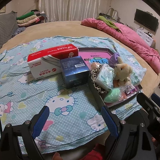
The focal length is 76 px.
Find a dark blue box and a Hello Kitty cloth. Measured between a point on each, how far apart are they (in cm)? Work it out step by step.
Dark blue box: pixel (75, 72), depth ≈ 20.3 cm
Hello Kitty cloth: pixel (18, 93), depth ≈ 20.5 cm
Difference across the image ≈ 20.5 cm
Depth difference = 20.5 − 20.3 = 0.2 cm
Total distance = √(difference across the image² + depth difference²) = √(20.5² + 0.2²) = 20.5 cm
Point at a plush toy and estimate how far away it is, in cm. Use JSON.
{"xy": [122, 70], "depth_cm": 18.8}
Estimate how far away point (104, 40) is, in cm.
56.0
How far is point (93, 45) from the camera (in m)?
0.451
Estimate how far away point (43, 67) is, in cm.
22.8
